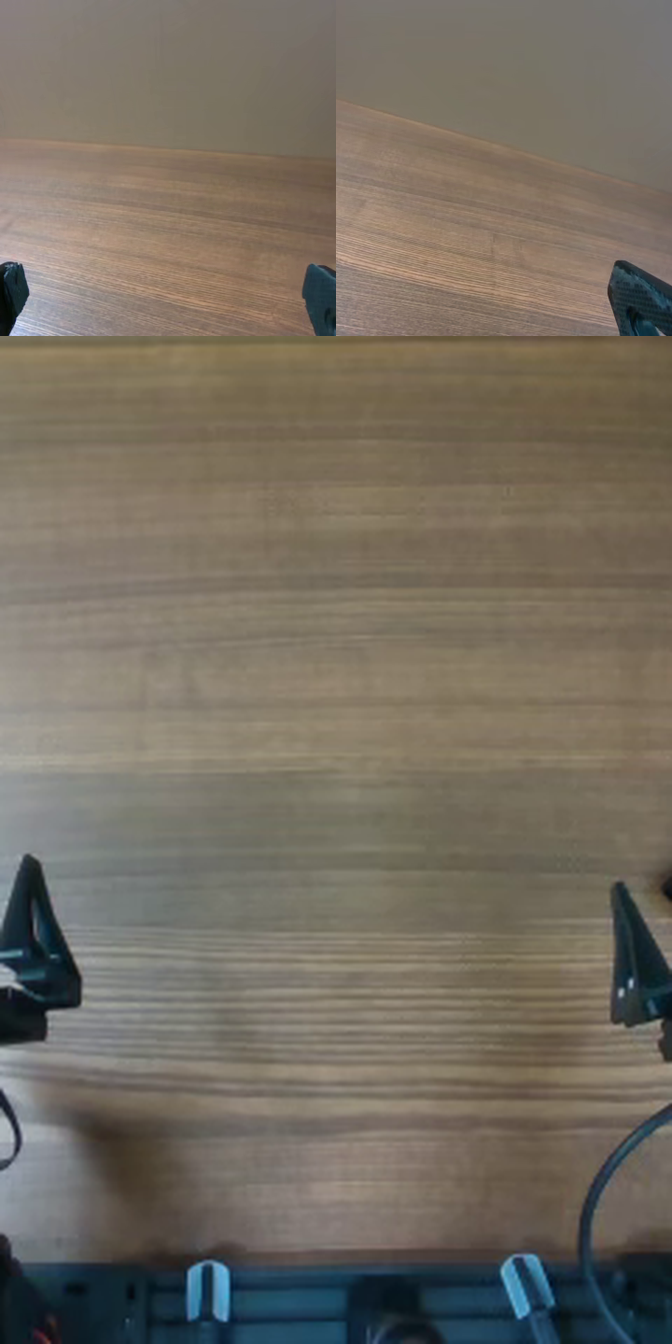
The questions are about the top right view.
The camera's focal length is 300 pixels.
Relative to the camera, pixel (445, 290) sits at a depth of 29.0 centimetres.
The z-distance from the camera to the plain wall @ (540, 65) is 56.7 centimetres.
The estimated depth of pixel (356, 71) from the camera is 54.2 centimetres.
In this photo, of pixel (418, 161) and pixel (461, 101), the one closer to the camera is pixel (418, 161).
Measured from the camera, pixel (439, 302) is 27.6 centimetres away.
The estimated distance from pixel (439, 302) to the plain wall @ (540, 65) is 44.5 centimetres.
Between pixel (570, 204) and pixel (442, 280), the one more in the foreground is pixel (442, 280).
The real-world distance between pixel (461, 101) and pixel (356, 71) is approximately 20.8 centimetres.
